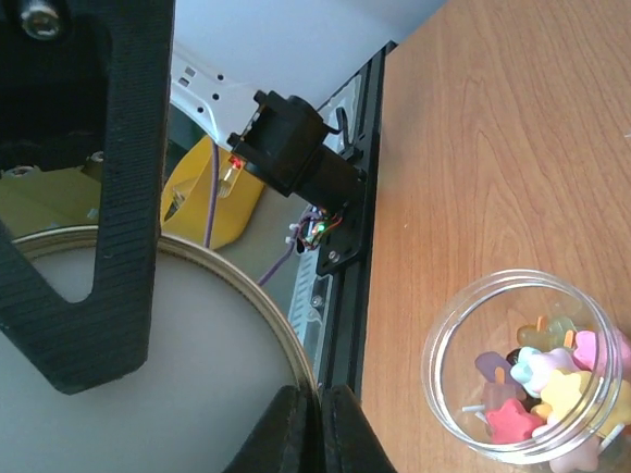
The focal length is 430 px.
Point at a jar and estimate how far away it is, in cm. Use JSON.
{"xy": [584, 440], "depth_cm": 15.4}
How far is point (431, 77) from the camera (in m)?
0.480
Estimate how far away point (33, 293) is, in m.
0.070
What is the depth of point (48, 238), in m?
0.094
